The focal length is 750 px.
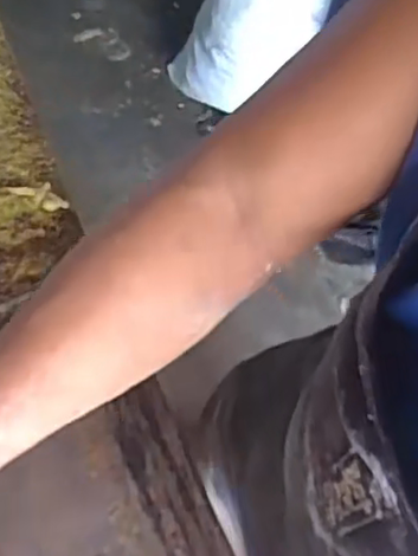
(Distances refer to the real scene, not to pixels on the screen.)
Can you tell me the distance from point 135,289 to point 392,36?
0.17 meters

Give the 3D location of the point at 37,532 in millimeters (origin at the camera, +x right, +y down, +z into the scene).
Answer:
(-106, 154, 499)

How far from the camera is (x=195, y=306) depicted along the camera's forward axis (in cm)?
39.6

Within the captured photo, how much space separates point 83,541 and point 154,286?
196 millimetres

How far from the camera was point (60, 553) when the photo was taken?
49.2cm

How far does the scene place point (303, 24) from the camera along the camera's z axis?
1567 mm

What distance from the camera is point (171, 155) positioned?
171.7 cm

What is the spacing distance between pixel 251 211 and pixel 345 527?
0.499ft

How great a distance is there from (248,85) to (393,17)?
1.36 metres

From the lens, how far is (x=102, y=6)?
1.90 metres

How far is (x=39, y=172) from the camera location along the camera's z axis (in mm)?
656

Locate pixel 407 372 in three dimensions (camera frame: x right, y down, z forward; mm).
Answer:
(87, 39, 340)

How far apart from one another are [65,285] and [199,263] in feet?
0.23

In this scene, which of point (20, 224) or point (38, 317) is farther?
point (20, 224)

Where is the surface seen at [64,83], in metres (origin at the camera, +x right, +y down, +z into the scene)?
(-0.341, -0.457, 1.718)

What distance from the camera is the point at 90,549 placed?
0.49 metres

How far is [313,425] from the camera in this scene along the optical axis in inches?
16.79

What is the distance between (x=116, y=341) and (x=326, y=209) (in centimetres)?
12.4

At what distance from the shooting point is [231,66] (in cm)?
159.7

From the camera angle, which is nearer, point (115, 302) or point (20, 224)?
point (115, 302)
